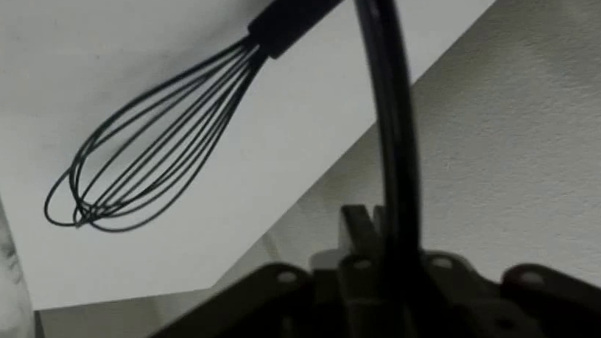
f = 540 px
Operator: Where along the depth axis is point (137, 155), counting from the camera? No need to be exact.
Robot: around 32 centimetres
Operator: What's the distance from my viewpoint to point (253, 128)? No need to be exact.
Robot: around 36 centimetres
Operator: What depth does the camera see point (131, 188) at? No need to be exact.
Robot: around 34 centimetres
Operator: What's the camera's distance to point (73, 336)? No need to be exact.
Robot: around 88 centimetres
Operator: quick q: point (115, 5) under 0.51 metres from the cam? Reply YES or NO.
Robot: YES
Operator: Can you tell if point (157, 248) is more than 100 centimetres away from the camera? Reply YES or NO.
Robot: NO
